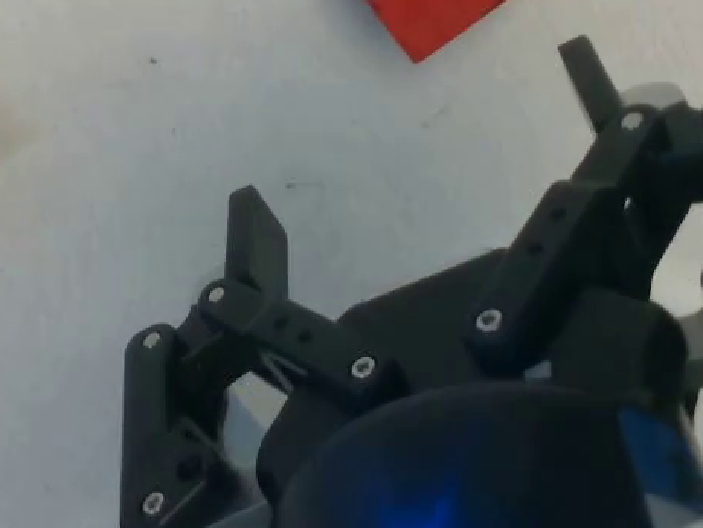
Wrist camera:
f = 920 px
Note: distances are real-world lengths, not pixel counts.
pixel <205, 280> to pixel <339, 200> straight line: 3.2 inches
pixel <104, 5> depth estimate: 14.7 inches
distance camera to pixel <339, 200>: 17.1 inches
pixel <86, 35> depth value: 14.9 inches
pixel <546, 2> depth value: 15.1 inches
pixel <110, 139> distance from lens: 16.1 inches
